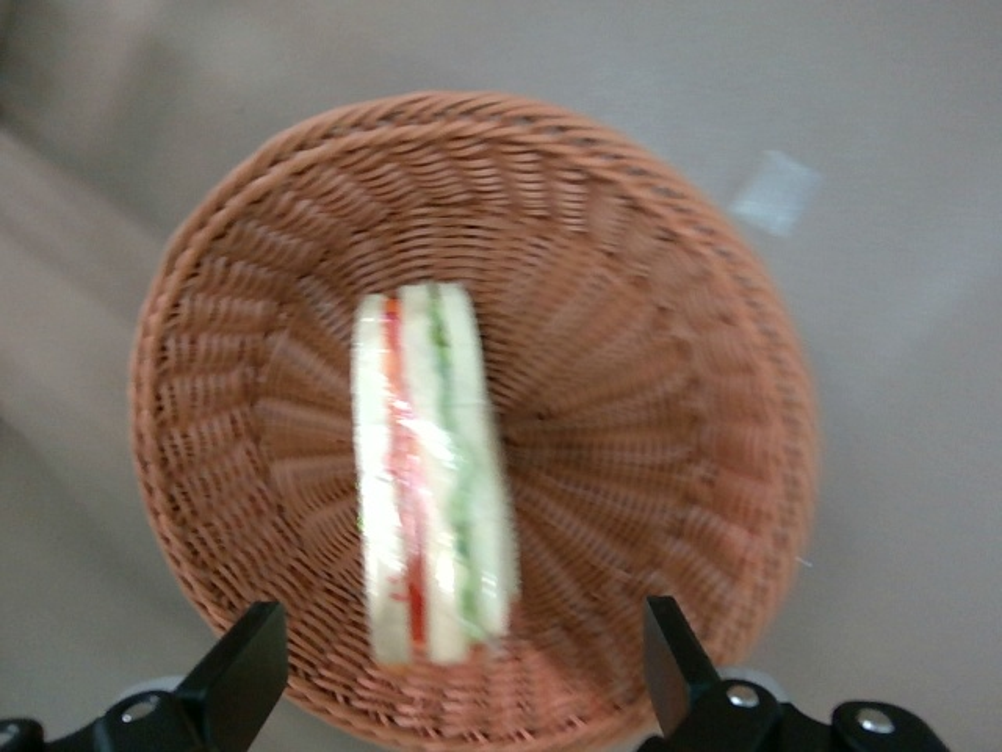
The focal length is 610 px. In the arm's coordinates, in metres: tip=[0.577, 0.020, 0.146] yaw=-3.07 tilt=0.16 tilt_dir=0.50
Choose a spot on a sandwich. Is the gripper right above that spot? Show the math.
Sandwich: pixel (426, 484)
Where the gripper would land: (493, 496)
Offset right in the image ≈ -0.023 m
Offset up in the image ≈ 0.005 m
Image right, in the arm's axes = (cos(yaw), sin(yaw)) = (cos(-3.07), sin(-3.07)) = (-0.997, -0.072)
Image up, in the arm's axes = (-sin(yaw), cos(yaw)) = (0.072, -0.997)
Move = offset right * image right + offset up * image up = -0.023 * (-0.997, -0.072) + 0.005 * (0.072, -0.997) = (0.023, -0.003) m
Goal = tip + move = (0.577, 0.020) + (0.023, -0.003) = (0.600, 0.017) m
Length of the move = sqrt(0.023^2 + (-0.003)^2) = 0.023 m
Lined up (within 0.02 m)? 0.023 >= 0.02, so no
